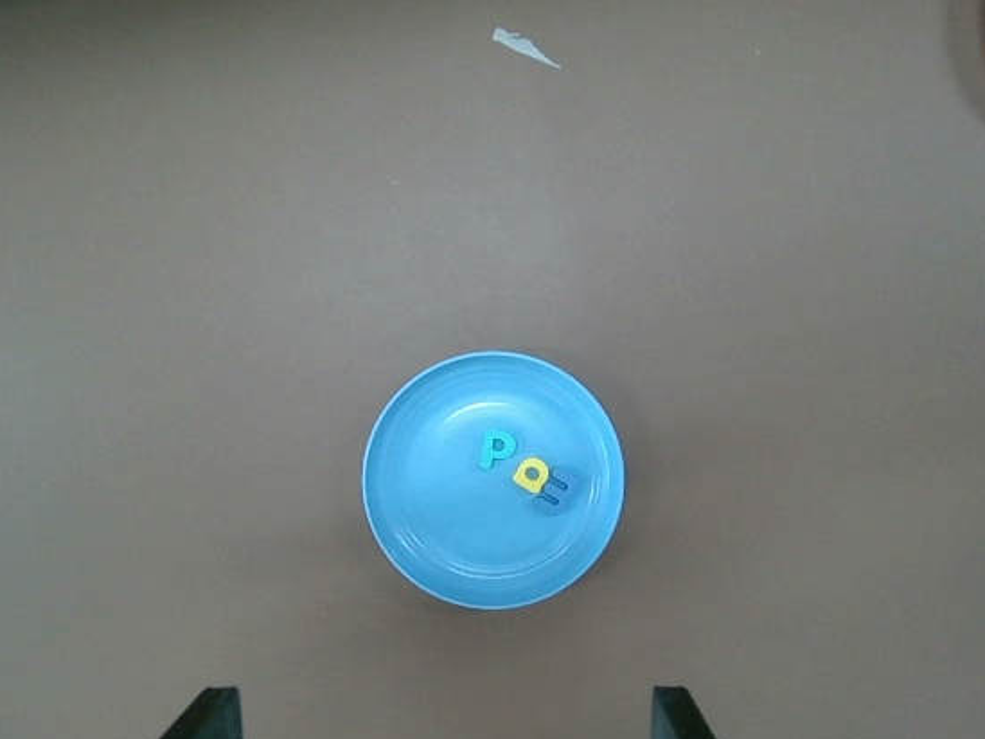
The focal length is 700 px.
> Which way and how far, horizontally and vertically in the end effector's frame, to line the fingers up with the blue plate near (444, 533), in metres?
left 0.028 and down 0.045
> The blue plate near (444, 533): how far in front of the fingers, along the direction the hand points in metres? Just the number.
0.381
